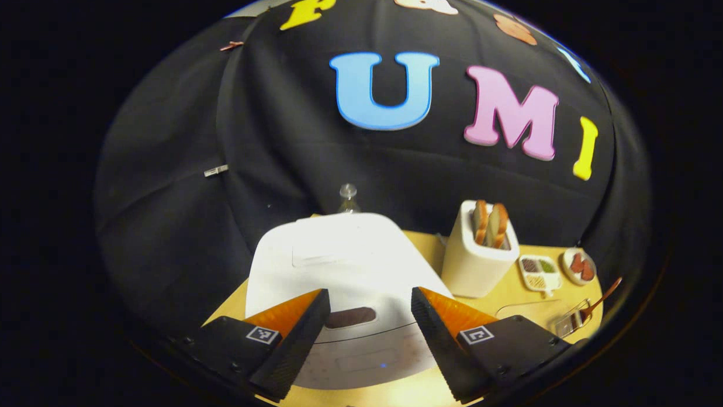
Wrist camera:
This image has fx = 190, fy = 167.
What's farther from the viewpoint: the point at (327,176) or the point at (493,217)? The point at (327,176).
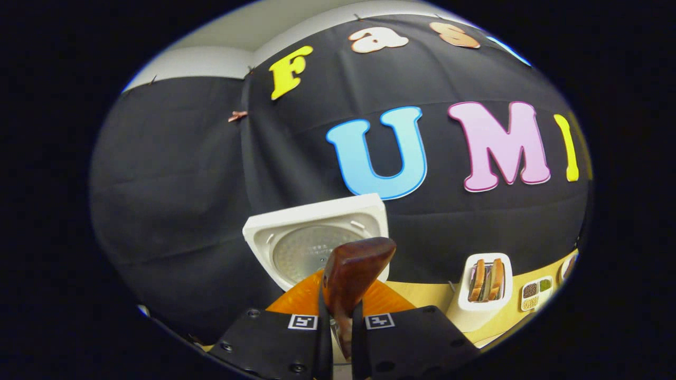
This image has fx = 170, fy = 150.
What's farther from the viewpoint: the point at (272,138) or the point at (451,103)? The point at (272,138).
